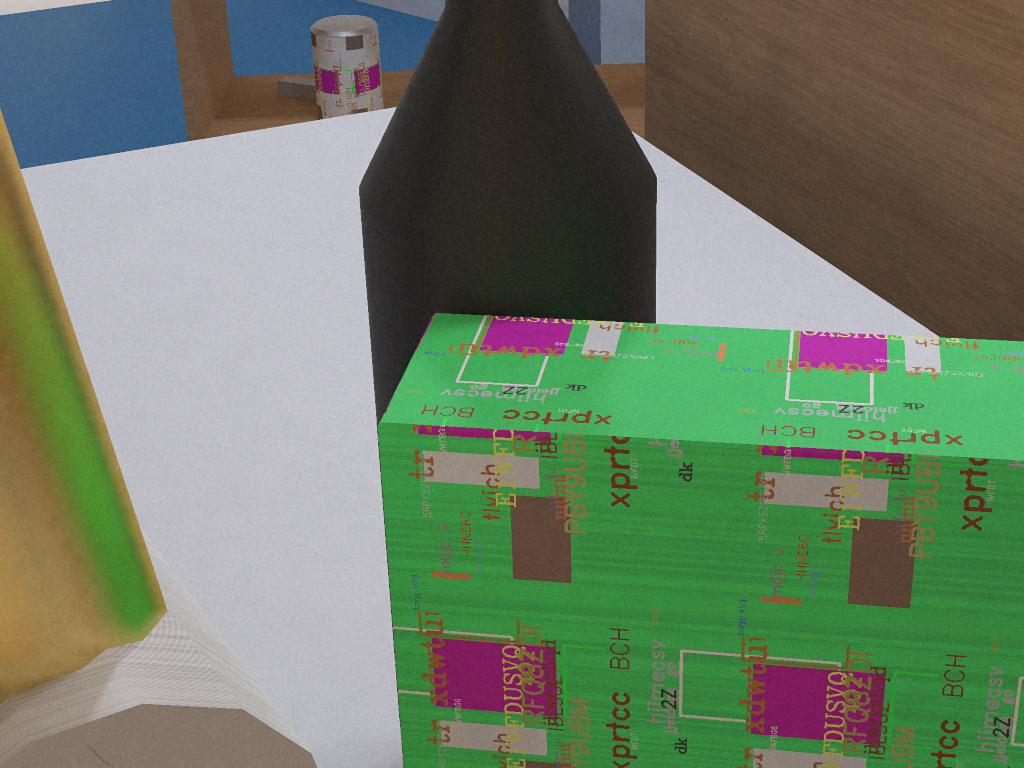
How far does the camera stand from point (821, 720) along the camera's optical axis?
447 millimetres

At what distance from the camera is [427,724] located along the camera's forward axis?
470 mm

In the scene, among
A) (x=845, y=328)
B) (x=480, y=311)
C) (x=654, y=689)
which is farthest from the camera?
(x=845, y=328)

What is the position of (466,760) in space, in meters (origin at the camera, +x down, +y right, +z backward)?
(0.102, -0.012, -0.474)

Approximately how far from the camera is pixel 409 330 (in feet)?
1.647

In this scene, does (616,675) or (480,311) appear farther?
(480,311)

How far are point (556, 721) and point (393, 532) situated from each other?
69 millimetres

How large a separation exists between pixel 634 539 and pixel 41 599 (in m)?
0.164

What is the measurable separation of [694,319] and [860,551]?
1.794 feet

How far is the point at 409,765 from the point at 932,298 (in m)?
0.684

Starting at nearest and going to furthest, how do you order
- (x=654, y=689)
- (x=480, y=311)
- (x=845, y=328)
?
(x=654, y=689), (x=480, y=311), (x=845, y=328)

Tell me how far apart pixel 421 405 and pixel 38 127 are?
3.440 metres

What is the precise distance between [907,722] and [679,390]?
0.335 feet

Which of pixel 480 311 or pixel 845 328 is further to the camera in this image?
pixel 845 328

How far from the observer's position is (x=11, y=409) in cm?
30.0

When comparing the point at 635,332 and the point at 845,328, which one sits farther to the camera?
the point at 845,328

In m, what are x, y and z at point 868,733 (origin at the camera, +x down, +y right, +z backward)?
(0.089, 0.091, -0.446)

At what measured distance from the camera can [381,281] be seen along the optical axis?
50.5 centimetres

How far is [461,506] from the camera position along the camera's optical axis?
0.436m

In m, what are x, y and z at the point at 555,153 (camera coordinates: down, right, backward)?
(-0.063, 0.012, -0.479)

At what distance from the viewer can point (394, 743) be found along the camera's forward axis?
2.135ft

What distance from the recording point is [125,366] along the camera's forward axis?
0.934 meters

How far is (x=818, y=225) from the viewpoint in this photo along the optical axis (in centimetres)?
118.6
